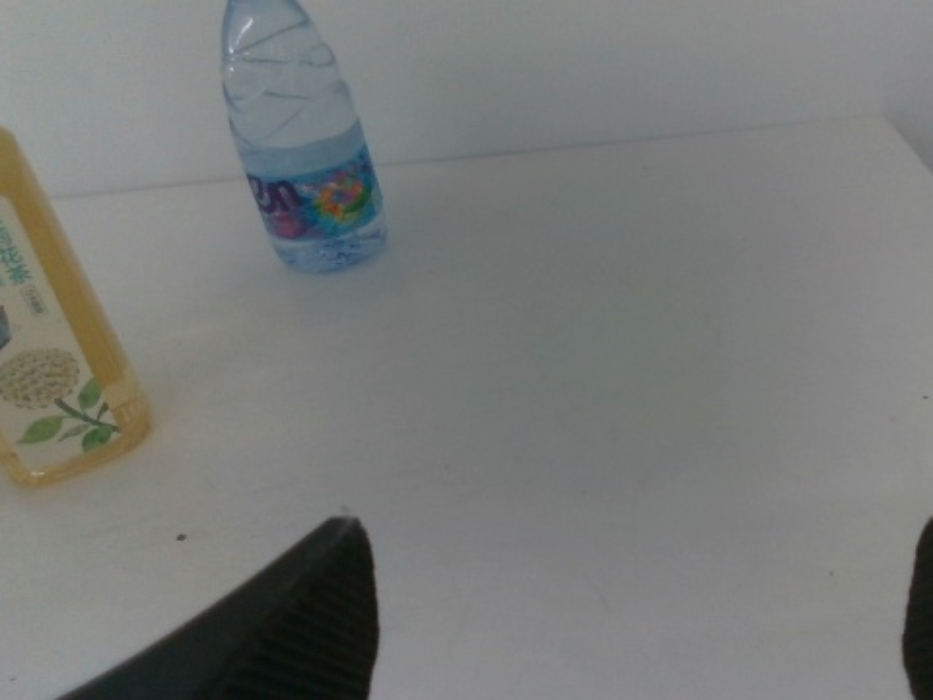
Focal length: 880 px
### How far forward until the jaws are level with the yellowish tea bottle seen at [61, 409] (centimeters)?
Roughly 22.3 cm.

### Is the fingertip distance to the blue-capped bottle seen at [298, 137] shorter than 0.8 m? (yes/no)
Yes.

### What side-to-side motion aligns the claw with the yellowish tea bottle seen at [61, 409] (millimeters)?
Left by 221 mm.

